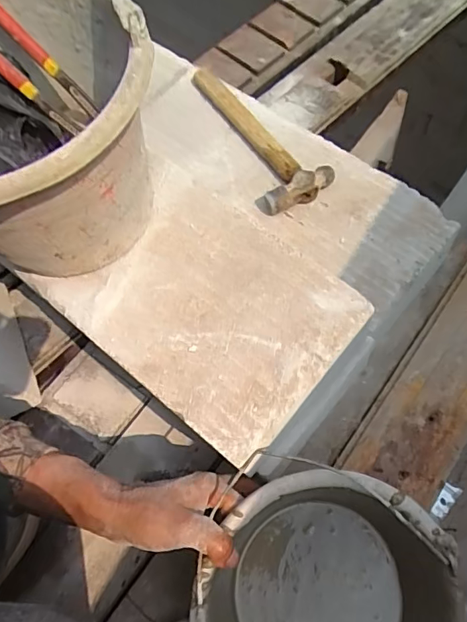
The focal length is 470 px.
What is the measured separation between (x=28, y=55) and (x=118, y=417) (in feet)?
1.32

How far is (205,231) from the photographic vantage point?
0.49 m

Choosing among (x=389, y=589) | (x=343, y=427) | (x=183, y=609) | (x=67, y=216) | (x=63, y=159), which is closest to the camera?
(x=63, y=159)

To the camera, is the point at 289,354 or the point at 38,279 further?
the point at 38,279

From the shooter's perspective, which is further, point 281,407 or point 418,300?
point 418,300

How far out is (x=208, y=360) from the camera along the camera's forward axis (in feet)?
1.40

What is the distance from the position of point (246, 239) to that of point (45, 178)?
8.08 inches

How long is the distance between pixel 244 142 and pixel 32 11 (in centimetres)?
28.4

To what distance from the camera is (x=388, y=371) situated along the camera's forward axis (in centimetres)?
60.2

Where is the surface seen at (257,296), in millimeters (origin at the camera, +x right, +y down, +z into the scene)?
(25, -12, 449)

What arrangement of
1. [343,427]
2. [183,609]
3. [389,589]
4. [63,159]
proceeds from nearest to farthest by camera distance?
[63,159]
[389,589]
[183,609]
[343,427]

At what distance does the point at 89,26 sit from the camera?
441mm

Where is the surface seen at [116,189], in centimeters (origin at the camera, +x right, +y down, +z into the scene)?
(-9.1, -9.5, 40.4)

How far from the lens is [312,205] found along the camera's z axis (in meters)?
0.60

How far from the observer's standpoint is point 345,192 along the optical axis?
602mm

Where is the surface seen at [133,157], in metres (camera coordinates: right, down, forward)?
(-0.078, -0.123, 0.409)

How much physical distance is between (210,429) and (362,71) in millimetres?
773

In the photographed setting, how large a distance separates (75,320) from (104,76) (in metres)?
0.22

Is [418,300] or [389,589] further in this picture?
[418,300]

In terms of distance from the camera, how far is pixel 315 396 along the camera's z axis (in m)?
0.48

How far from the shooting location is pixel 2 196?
0.32 m

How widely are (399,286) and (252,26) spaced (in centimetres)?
69.0

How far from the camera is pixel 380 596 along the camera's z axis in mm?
442
